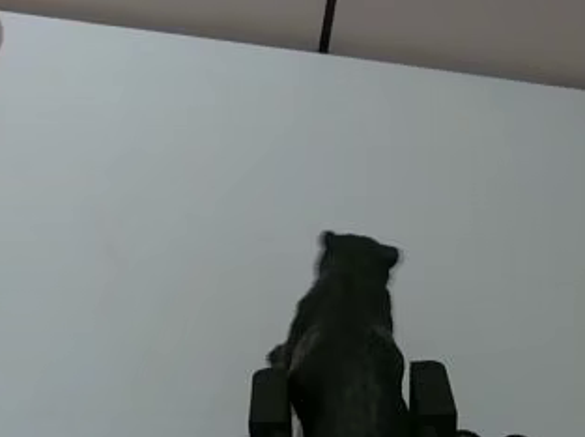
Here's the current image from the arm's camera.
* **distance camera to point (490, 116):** 31.3 cm
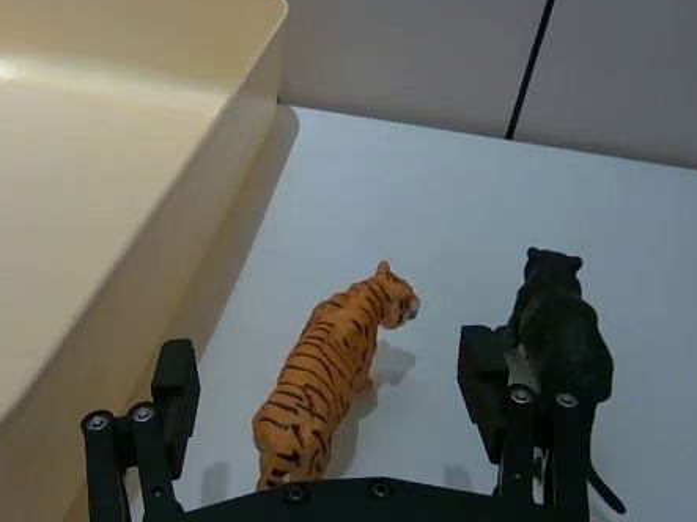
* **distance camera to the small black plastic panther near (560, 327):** 21.9 cm
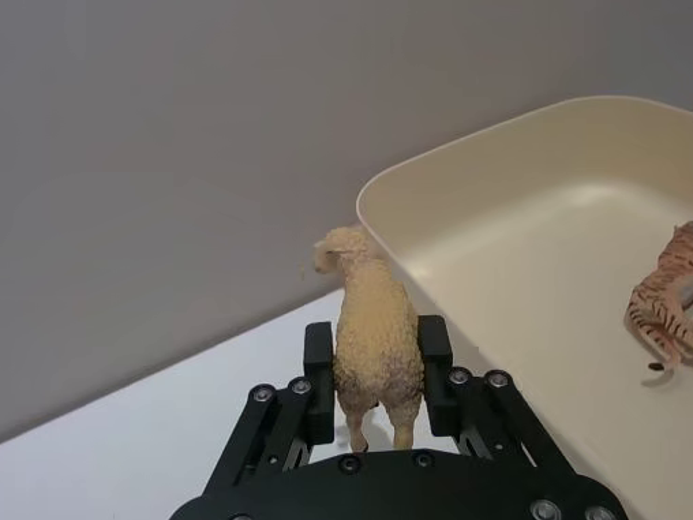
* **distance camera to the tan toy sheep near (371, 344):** 16.4 cm
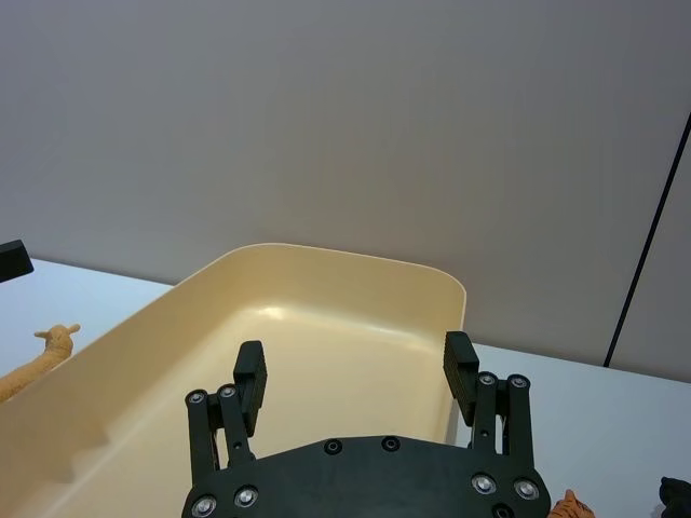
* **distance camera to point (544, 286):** 38.9 cm
